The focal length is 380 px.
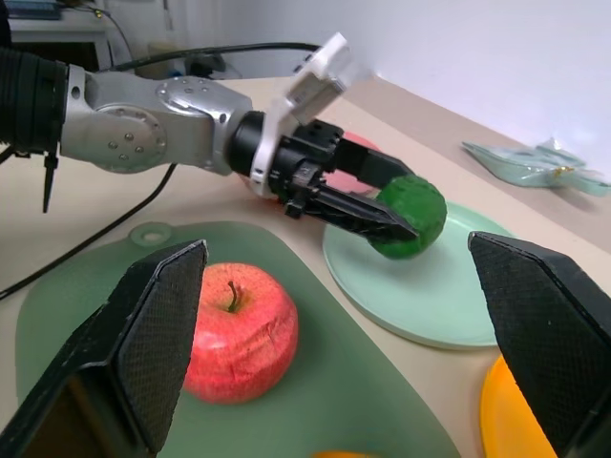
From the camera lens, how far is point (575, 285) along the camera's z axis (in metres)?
0.067

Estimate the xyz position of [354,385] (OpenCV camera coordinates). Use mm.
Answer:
(35, 101, 241)

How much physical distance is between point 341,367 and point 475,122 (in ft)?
1.963

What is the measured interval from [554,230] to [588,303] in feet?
1.402

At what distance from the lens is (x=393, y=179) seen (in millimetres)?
309

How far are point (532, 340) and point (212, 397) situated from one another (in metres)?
0.175

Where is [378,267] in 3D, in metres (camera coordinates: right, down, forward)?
(0.067, 0.034, 0.328)

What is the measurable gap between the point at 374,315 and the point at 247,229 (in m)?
0.146

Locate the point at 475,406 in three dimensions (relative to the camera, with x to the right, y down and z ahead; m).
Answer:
(0.112, 0.114, 0.238)

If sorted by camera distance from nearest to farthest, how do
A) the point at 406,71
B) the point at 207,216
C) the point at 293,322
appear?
the point at 293,322 → the point at 207,216 → the point at 406,71

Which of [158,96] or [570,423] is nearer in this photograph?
[570,423]

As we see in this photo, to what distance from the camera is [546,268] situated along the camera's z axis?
0.072 m

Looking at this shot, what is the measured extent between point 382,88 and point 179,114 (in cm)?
66.1

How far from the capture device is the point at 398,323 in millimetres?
279

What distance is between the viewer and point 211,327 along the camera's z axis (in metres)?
0.192

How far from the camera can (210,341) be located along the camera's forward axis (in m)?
0.189

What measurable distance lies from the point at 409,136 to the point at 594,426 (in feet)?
1.941

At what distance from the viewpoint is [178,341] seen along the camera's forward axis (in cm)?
7.9

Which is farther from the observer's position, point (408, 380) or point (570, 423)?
point (408, 380)

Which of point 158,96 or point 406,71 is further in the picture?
point 406,71

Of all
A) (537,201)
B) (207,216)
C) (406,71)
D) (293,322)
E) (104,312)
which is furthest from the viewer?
(406,71)

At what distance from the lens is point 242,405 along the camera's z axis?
0.221 meters

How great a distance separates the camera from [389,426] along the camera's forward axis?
0.223 metres
